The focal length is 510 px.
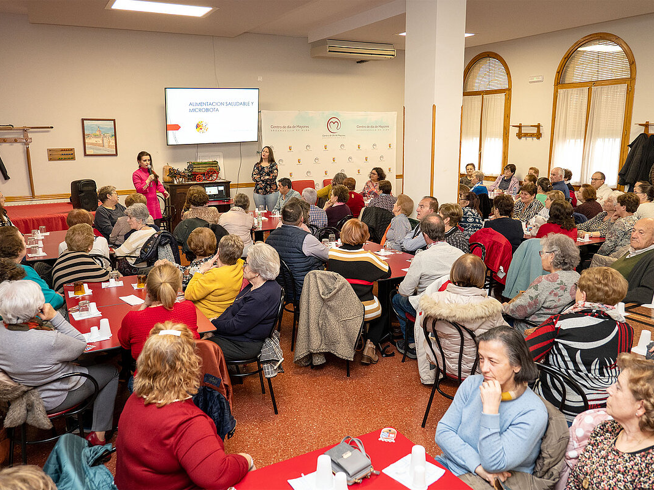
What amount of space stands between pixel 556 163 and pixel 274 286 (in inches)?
344

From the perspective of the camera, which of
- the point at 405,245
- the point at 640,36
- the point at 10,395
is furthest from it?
the point at 640,36

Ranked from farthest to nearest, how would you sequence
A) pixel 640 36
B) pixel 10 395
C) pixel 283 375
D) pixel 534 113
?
pixel 534 113
pixel 640 36
pixel 283 375
pixel 10 395

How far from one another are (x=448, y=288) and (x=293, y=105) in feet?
27.5

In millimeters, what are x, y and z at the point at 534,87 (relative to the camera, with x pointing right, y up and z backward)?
(4316, 3274, -10514)

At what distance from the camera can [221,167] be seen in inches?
407

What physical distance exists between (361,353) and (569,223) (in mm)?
2440

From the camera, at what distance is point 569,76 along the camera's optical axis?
9891 mm

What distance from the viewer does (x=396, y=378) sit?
4.08 m

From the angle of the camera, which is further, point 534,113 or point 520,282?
point 534,113

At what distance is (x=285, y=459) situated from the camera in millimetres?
3147

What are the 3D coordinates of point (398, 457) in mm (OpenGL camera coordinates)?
(268, -800, -1911)

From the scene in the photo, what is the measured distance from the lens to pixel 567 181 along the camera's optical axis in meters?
9.34

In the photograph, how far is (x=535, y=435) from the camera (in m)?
1.92

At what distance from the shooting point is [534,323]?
11.4ft

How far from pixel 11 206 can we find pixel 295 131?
529cm

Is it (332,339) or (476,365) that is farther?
(332,339)

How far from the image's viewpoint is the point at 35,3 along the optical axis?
6.57 meters

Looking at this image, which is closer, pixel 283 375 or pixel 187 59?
pixel 283 375

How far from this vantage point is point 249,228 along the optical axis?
6044 millimetres

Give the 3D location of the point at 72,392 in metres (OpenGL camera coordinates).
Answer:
(-1.45, -0.85, -2.97)

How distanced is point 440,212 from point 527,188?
2.36m

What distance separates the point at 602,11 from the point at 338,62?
17.3 ft
